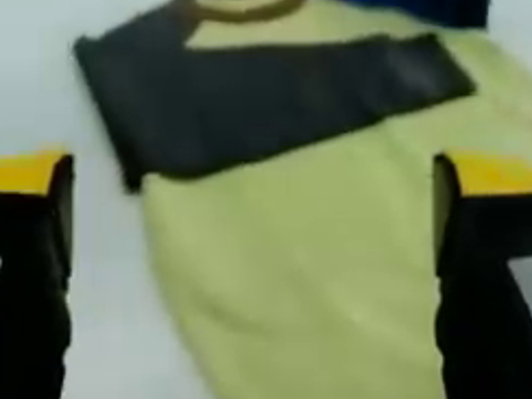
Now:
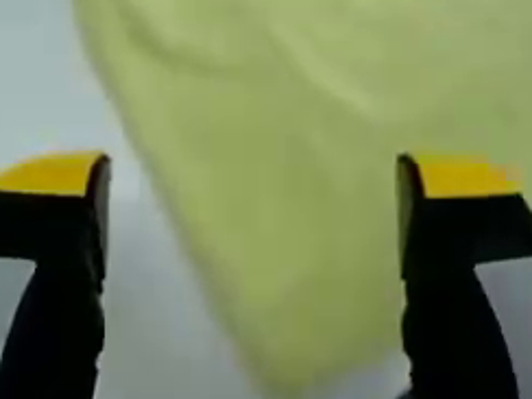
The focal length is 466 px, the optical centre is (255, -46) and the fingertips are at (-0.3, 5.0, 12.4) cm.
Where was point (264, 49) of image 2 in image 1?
[321, 310]
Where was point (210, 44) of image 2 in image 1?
[277, 319]
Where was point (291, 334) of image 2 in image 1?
out of view
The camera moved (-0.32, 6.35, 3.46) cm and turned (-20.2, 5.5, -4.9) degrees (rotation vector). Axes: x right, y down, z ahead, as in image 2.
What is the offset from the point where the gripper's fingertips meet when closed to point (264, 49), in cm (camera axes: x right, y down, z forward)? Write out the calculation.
Match in image 1: (321, 310)
Lens distortion: too large to triangulate
Estimated depth ≈ 19.5 cm
Right of the camera = (x - centre x) × depth / focal length = (264 - 255) × 19.5 / 466 = 0.4 cm
Down from the camera = (y - centre y) × depth / focal length = (49 - (-46)) × 19.5 / 466 = 4.0 cm
Offset = (right, down, depth) - fingertips = (0.4, 4.0, 19.5) - (-0.3, 5.0, 12.4) = (0.7, -1.0, 7.1) cm
Between the fingers? no
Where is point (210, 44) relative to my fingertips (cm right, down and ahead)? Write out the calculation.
Match in image 1: (277, 319)
Lens distortion: too large to triangulate
Estimated depth ≈ 19.1 cm
Right of the camera = (x - centre x) × depth / focal length = (210 - 255) × 19.1 / 466 = -1.8 cm
Down from the camera = (y - centre y) × depth / focal length = (44 - (-46)) × 19.1 / 466 = 3.7 cm
Offset = (right, down, depth) - fingertips = (-1.8, 3.7, 19.1) - (-0.3, 5.0, 12.4) = (-1.5, -1.3, 6.7) cm
Between the fingers? no
